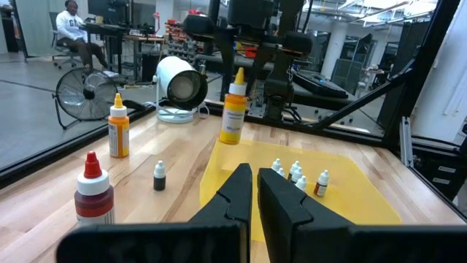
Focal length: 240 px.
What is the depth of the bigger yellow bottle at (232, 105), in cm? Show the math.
Actual size: about 3.4 cm
Edge pixels: (224, 104), (245, 107)
Size in the image = sqrt((245 - 224)^2 + (107 - 104)^2) = 21 px
Distance from the camera = focal length * actual size / size in the image = 240 * 3.4 / 21 = 38.9 cm
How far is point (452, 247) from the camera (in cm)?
3.6
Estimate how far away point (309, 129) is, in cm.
74.7
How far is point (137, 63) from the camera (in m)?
3.519
